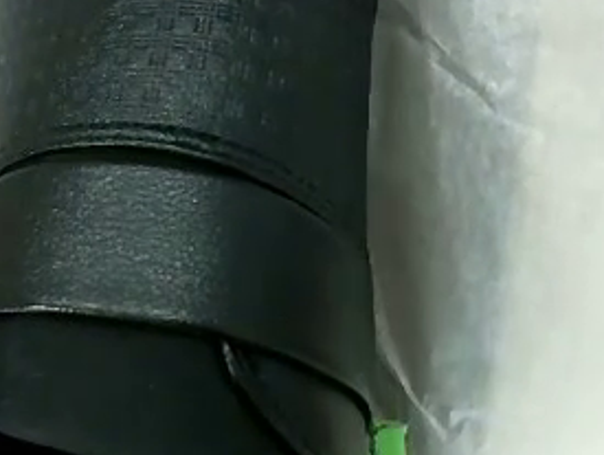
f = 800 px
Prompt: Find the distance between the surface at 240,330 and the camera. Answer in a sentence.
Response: The range from the camera to the surface at 240,330 is 0.088 metres.

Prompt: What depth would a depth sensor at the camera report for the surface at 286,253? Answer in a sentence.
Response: In this image, the depth of the surface at 286,253 is roughly 0.095 metres.

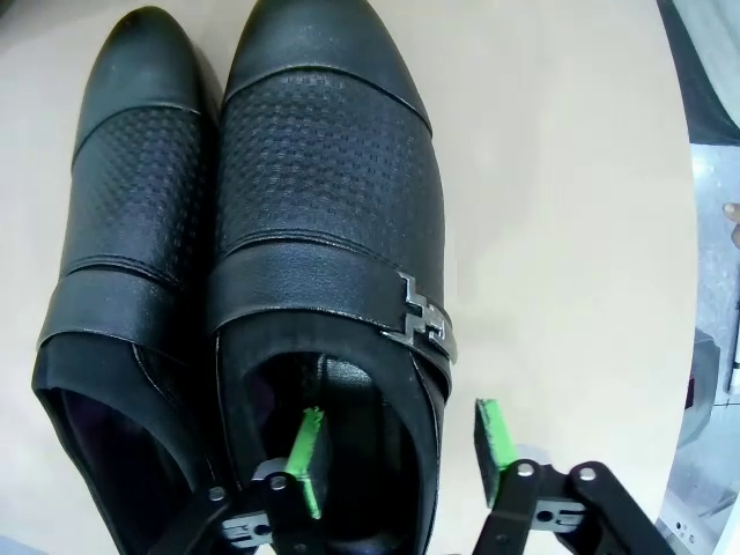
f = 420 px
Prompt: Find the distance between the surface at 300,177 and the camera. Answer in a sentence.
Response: The range from the camera to the surface at 300,177 is 0.123 metres.

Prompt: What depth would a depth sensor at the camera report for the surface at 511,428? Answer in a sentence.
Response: In this image, the depth of the surface at 511,428 is roughly 0.190 metres.

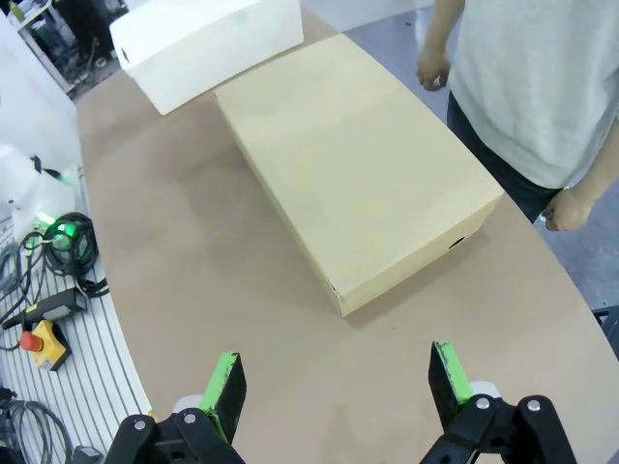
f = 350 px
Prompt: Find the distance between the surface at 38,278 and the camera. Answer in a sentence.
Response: The range from the camera to the surface at 38,278 is 0.672 metres.

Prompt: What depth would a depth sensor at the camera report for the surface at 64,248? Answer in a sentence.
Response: In this image, the depth of the surface at 64,248 is roughly 0.657 metres.

